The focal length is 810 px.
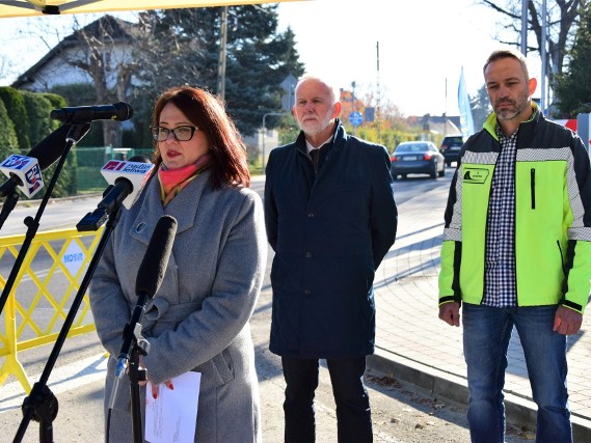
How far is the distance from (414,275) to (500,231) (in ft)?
22.1

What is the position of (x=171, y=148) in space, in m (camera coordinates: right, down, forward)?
(-0.47, -0.27, 3.04)

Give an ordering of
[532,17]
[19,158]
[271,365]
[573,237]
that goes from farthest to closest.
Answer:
[532,17] > [271,365] > [573,237] > [19,158]

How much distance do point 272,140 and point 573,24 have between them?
96.5 ft

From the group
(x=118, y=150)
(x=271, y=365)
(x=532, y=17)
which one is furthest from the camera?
(x=532, y=17)

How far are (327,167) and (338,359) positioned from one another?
0.95 metres

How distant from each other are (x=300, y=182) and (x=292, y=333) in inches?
29.7

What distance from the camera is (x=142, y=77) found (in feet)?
136

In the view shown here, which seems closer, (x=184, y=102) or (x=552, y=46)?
(x=184, y=102)

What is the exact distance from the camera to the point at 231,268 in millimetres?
2947

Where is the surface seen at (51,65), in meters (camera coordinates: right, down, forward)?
(-16.39, -10.46, 54.19)

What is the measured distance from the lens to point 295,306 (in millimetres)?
3951

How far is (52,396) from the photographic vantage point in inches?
86.6

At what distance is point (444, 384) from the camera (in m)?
5.80

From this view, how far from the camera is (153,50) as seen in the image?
40.1 m

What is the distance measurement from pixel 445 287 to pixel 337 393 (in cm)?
76

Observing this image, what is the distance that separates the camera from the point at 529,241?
3621 mm

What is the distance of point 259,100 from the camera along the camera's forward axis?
46.0m

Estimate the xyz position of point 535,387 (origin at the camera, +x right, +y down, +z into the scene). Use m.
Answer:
(1.10, 0.76, 3.69)

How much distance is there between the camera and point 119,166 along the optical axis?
2.57 meters

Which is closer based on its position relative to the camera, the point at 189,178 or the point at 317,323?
the point at 189,178

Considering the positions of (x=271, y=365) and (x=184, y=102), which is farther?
(x=271, y=365)

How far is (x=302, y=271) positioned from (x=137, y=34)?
3810 centimetres
